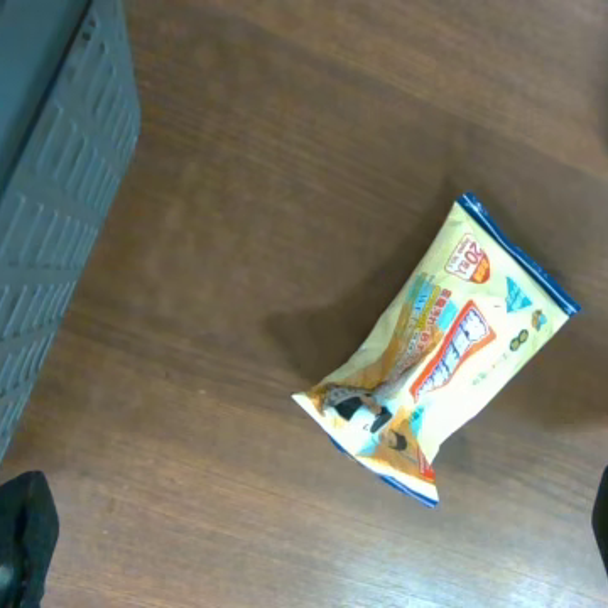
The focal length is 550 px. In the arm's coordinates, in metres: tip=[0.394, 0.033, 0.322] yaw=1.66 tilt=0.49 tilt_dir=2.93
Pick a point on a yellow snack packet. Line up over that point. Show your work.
Yellow snack packet: at (480, 306)
Going straight down, the gripper lands at: (260, 353)
Error right in the image ≈ 0.163 m
Error up in the image ≈ 0.038 m
Image right, in the arm's axes = (cos(yaw), sin(yaw)) = (cos(1.66), sin(1.66)) = (-0.089, 0.996)
Image up, in the arm's axes = (-sin(yaw), cos(yaw)) = (-0.996, -0.089)
Move = error right × image right + error up × image up = 0.163 × (-0.089, 0.996) + 0.038 × (-0.996, -0.089) = (-0.052, 0.159) m
Goal = tip + move = (0.394, 0.033) + (-0.052, 0.159) = (0.342, 0.192) m
Length of the move = √((-0.052)² + 0.159²) = 0.167 m
Lined up already (within 0.02 m)? 0.167 ≥ 0.02, so no
